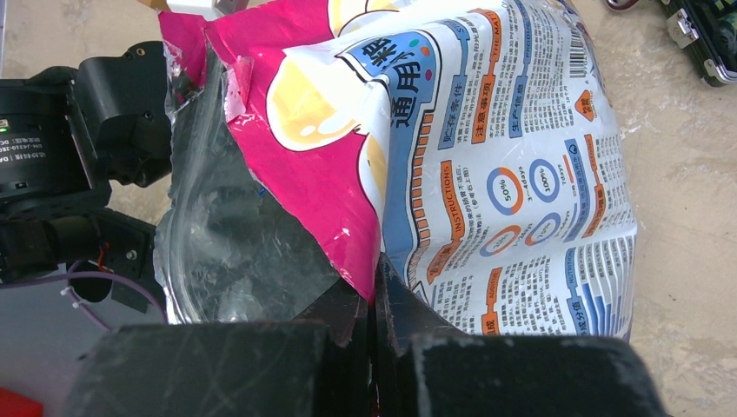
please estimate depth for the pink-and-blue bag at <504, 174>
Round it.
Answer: 20 centimeters from the camera.
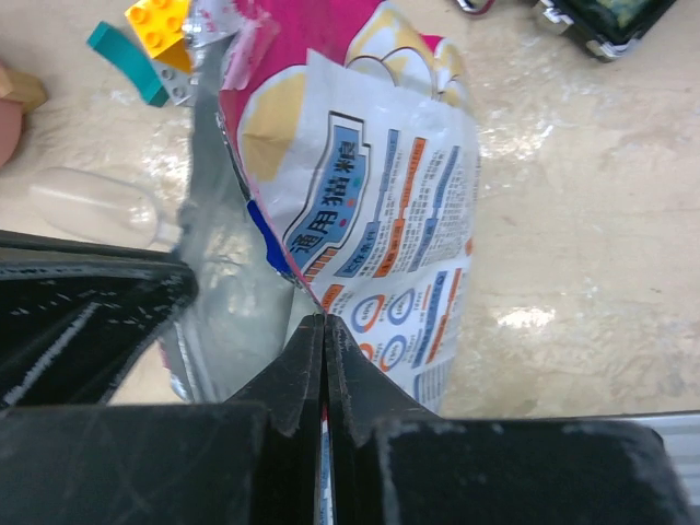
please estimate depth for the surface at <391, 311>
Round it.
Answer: 27 centimeters from the camera.
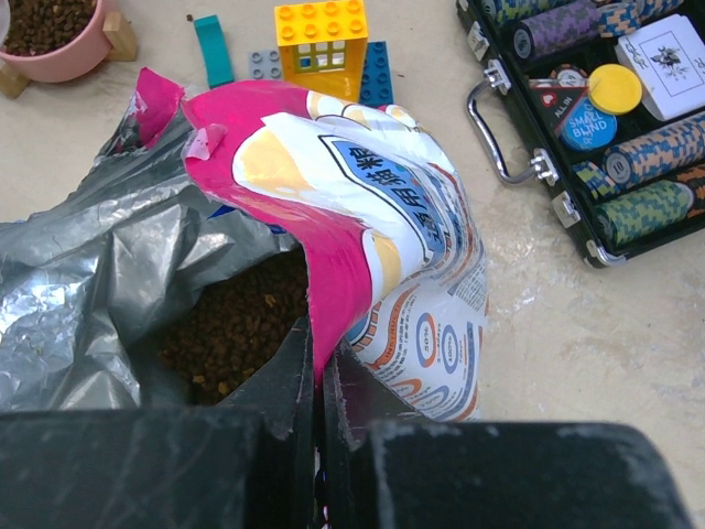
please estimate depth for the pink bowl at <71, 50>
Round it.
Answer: 42 centimeters from the camera.
